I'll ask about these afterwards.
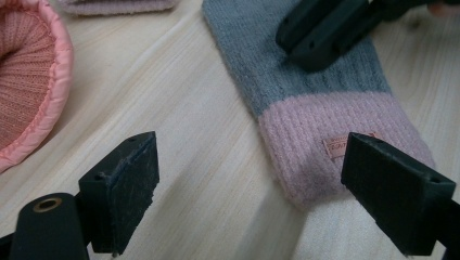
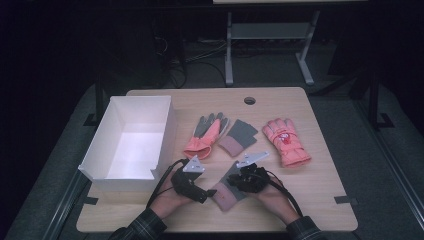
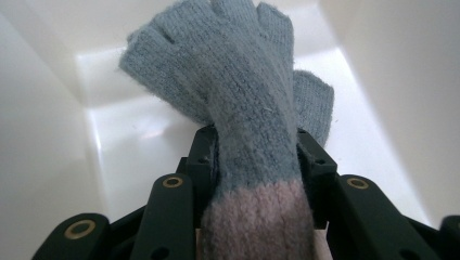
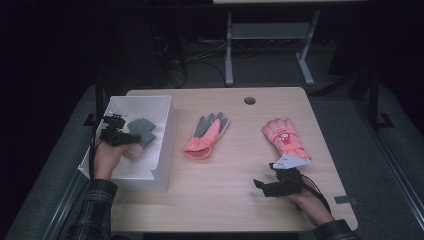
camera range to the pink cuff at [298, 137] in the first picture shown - 0.118 m
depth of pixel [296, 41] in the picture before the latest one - 0.200 m
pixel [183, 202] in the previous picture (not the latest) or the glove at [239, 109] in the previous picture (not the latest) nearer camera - Pixel [183, 202] in the previous picture (not the latest)
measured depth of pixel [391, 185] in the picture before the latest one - 0.172 m
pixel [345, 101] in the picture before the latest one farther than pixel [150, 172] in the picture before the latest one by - 0.026 m
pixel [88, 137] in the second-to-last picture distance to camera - 0.166 m
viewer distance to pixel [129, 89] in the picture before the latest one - 0.179 m
